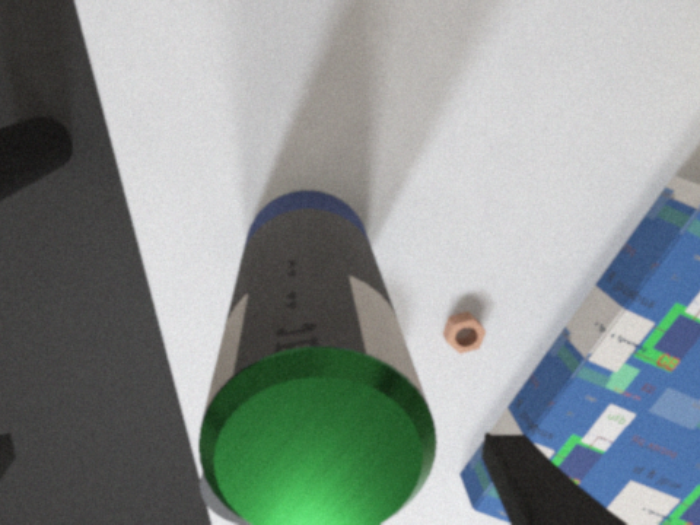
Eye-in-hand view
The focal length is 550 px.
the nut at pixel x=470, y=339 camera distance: 0.264 m
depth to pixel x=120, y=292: 1.016 m
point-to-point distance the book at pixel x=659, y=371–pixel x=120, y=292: 0.951 m
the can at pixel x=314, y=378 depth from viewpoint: 0.111 m
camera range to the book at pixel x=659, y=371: 0.254 m
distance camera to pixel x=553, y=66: 0.224 m
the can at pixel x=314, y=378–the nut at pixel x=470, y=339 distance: 0.166 m
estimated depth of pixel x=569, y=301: 0.265 m
